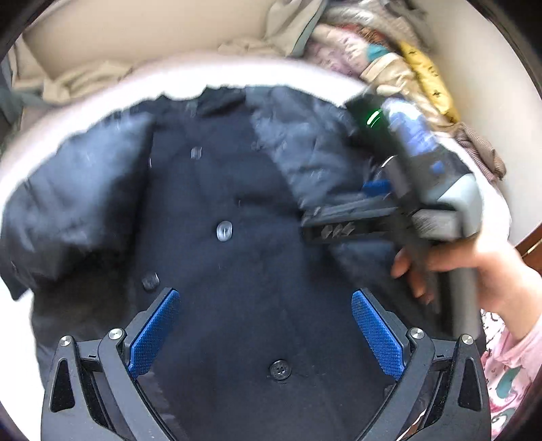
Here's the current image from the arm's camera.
Estimate depth: the point at x=145, y=390. (in centimetres) Just the number.
Answer:
9.7
Tell me: the point at x=245, y=333 or the dark navy coat near x=236, y=189, which is nearer the camera? Answer 'none' if you can't see it.
Answer:
point at x=245, y=333
